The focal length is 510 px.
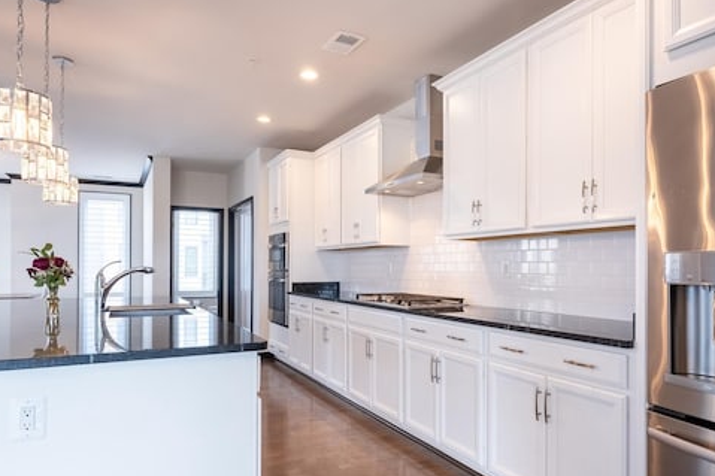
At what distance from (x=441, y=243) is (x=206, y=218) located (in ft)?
16.6

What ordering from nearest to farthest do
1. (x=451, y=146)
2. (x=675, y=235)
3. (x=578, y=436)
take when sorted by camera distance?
(x=675, y=235) < (x=578, y=436) < (x=451, y=146)

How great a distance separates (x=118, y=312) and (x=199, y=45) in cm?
187

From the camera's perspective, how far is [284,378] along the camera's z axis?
17.3 feet

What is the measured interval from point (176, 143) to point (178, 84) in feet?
7.50

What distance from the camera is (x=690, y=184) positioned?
1535 millimetres

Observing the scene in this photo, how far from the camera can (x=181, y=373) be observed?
5.43 ft

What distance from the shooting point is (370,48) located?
3.55 meters

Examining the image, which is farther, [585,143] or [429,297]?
[429,297]

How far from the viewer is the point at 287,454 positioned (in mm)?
3117

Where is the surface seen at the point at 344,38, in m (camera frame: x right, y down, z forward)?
(-0.08, -1.29, 3.39)

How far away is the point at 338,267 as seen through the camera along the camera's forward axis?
5.92 m

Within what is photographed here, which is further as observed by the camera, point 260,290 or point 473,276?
point 260,290

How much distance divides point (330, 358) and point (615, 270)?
8.66ft

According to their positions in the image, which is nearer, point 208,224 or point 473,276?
point 473,276

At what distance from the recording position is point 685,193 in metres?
1.54

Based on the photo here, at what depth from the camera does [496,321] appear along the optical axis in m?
2.55

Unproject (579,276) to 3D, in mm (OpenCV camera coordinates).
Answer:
(1258, 220, 2803)

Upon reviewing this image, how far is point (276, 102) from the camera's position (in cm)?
476

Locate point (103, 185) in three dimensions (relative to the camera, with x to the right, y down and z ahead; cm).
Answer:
(-440, -89, 921)

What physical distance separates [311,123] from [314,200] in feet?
2.85

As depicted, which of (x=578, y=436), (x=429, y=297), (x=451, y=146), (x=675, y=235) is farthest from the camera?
(x=429, y=297)

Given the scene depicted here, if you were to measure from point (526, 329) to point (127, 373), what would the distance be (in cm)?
167
